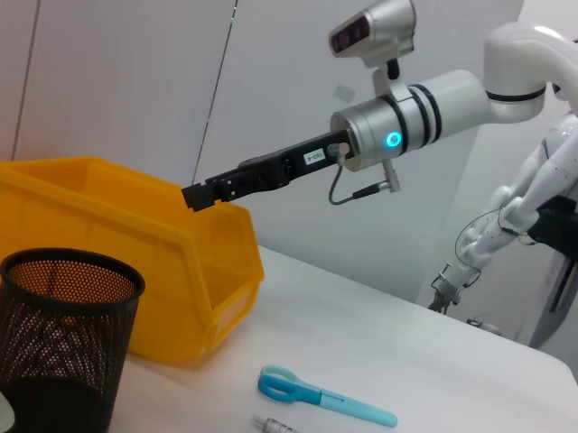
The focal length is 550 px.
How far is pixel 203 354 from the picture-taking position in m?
0.496

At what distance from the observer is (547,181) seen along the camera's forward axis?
174.4 centimetres

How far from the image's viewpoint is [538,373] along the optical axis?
67.3 cm

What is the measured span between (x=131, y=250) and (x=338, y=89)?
1.599 feet

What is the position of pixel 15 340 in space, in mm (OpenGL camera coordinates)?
(-148, -67, -307)

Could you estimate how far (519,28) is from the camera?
48.5cm

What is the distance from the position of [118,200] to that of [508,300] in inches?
82.24

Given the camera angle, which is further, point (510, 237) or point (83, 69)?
point (510, 237)

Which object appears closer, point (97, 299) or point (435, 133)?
point (97, 299)

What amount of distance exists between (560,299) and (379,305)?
1.406 m

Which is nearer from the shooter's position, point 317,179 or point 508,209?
point 317,179

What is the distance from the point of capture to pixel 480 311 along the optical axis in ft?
7.697

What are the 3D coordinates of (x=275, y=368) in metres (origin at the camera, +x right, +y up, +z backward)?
(-0.006, -0.134, -0.493)

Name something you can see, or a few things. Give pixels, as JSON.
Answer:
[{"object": "bin", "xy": [135, 262]}]

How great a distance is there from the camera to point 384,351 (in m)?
0.607

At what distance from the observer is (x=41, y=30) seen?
483mm

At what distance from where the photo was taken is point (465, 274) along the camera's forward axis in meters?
1.914

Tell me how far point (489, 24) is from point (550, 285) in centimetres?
140.3
